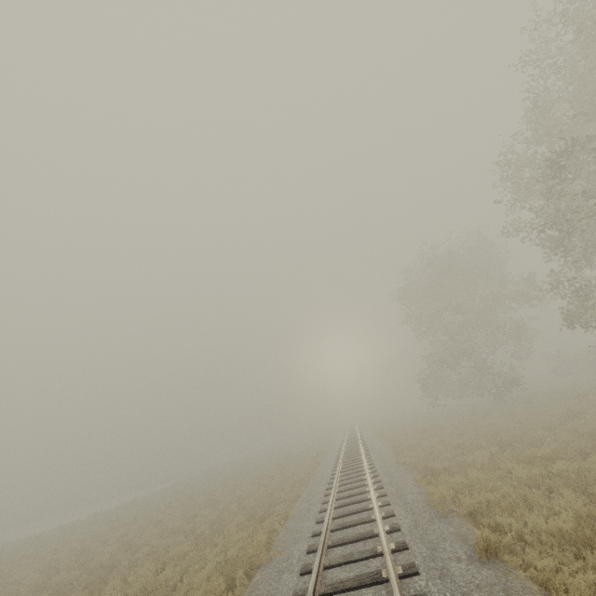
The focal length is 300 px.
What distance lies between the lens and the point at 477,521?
26.6ft

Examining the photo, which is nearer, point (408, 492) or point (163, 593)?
point (163, 593)

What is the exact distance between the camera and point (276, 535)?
10.9 metres

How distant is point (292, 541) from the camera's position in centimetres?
922

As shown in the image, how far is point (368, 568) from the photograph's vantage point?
245 inches

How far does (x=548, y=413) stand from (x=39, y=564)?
96.0ft

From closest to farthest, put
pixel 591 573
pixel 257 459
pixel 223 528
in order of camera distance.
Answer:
1. pixel 591 573
2. pixel 223 528
3. pixel 257 459

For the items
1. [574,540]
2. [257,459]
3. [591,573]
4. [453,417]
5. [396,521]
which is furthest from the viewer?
[257,459]

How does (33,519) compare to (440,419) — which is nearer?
(440,419)

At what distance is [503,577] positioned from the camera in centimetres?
512

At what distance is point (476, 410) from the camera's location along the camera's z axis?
29.6m

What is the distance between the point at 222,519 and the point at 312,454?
19.6 meters

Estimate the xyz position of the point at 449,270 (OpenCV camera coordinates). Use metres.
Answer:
(14.81, -2.69, 29.16)

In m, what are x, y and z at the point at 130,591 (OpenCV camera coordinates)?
(-5.02, 8.82, 8.95)

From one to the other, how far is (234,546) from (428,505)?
660 cm

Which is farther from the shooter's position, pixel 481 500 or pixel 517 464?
pixel 517 464

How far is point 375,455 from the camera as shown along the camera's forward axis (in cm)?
1909

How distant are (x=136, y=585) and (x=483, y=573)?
9730 mm

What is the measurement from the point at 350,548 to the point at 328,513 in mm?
2398

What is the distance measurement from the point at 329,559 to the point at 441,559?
2.49 meters
